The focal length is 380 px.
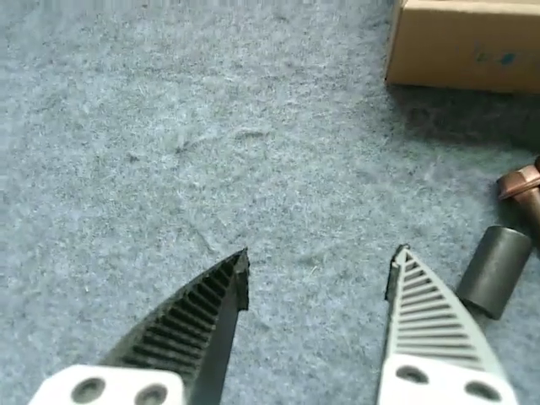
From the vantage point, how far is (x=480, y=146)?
0.577ft

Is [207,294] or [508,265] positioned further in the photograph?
[508,265]

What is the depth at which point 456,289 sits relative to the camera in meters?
0.155

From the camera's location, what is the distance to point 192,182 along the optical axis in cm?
19.4

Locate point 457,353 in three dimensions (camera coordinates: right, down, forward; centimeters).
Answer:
(4.0, 3.2, 8.2)

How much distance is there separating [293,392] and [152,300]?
7.6cm

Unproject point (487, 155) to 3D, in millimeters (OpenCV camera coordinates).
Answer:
(99, -21, 174)

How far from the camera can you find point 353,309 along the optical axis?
16.5cm

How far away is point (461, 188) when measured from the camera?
172 mm

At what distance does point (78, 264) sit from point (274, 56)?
149 millimetres

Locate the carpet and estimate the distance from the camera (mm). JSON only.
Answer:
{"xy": [168, 126], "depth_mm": 205}

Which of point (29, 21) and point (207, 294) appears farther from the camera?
point (29, 21)

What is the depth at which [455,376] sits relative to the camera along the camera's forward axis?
2.90 inches

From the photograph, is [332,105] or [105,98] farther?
[105,98]

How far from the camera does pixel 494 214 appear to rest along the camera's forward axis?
0.167 m

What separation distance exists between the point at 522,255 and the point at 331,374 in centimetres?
8.9

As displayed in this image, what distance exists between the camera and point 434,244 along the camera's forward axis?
0.549ft

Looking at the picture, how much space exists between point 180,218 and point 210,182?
23 millimetres
